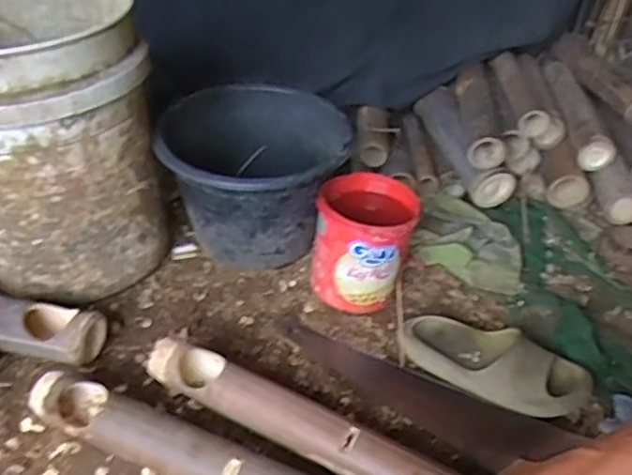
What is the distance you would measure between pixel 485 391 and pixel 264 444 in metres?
0.287

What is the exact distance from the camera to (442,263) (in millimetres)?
999

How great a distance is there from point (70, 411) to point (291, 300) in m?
0.335

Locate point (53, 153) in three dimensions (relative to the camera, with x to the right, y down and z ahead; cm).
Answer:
(-31.2, -10.0, 74.7)

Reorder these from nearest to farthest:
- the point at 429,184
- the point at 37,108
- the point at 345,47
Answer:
1. the point at 37,108
2. the point at 429,184
3. the point at 345,47

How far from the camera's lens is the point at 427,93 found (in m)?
1.204

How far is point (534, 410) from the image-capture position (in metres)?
0.779

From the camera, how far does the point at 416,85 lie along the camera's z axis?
1220mm

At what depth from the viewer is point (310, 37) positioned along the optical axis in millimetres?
1258

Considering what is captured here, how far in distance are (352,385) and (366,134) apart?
1.516ft

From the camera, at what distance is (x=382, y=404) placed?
784mm

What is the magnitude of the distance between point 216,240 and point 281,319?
0.152m

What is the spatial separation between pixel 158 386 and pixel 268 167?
1.377 feet

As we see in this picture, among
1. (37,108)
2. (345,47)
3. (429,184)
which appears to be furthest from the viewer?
(345,47)

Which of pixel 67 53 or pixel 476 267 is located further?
pixel 476 267

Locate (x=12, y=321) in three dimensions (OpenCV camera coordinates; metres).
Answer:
(-0.375, 0.104, 0.775)

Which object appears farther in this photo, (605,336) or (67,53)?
(605,336)

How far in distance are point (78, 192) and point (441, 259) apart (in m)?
0.551

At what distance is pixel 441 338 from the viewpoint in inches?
33.69

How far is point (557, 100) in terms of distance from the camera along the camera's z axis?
1.149 m

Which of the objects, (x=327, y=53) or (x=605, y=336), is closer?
(x=605, y=336)

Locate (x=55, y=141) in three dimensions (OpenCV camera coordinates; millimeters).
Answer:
(-307, -113, 740)

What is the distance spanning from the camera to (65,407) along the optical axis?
2.404 ft
